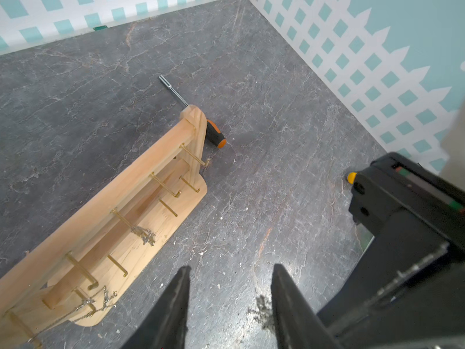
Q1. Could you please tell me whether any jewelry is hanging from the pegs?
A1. Yes, some jewelry is hanging from the pegs.

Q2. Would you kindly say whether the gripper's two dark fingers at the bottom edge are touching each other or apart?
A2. They are apart.

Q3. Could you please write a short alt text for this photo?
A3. A robot gripper hovers over a dark gray surface with a wooden pegged stand and a screwdriver on it.

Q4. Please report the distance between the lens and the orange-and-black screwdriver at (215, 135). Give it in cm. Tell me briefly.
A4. Depth: 38.0 cm.

